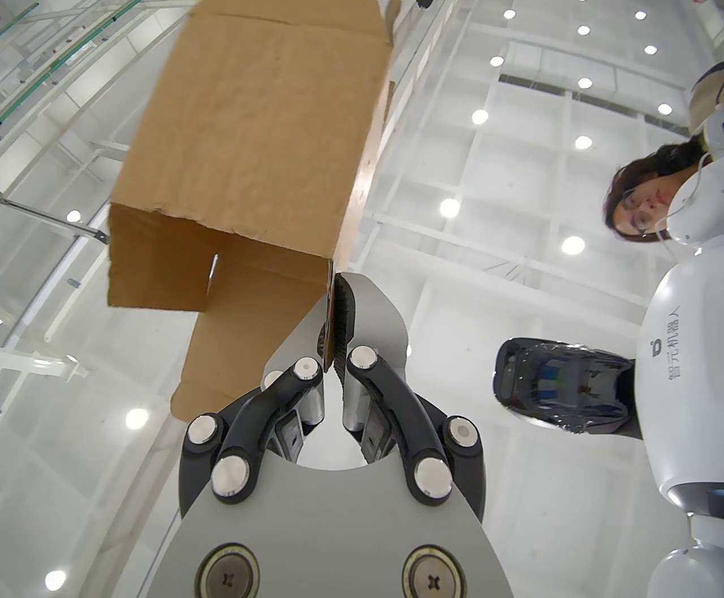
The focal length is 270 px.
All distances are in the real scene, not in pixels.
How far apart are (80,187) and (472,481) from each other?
17.297 feet

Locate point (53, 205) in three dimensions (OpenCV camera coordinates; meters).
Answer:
(-3.820, -1.149, 3.392)

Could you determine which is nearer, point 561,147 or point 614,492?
point 614,492

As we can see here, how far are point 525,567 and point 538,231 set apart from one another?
420.5 centimetres

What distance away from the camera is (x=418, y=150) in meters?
4.19

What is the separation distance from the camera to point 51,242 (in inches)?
127.97

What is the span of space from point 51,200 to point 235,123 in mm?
5127

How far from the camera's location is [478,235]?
3.72 m

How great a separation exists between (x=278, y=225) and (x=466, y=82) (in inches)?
229.18

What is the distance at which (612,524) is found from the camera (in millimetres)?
2782

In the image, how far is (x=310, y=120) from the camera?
10.8 cm

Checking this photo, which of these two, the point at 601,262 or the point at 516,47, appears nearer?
the point at 601,262

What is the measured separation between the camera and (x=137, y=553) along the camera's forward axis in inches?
123.27

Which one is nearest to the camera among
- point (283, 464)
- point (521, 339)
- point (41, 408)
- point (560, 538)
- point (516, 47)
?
point (283, 464)

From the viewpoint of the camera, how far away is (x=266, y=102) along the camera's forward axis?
110 mm

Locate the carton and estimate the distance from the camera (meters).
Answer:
(249, 129), 0.108 meters

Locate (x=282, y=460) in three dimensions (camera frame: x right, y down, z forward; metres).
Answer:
(-0.014, 0.039, 0.062)

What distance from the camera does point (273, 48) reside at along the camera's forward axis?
0.369 feet
